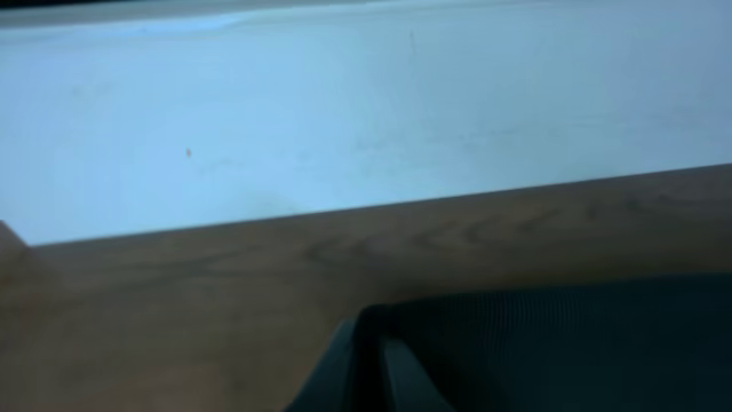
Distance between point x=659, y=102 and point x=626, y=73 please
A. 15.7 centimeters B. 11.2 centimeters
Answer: B. 11.2 centimeters
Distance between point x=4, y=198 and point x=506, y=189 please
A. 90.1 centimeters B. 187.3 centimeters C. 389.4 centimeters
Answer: A. 90.1 centimeters
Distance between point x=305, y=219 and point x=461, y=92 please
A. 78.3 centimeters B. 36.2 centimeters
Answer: B. 36.2 centimeters
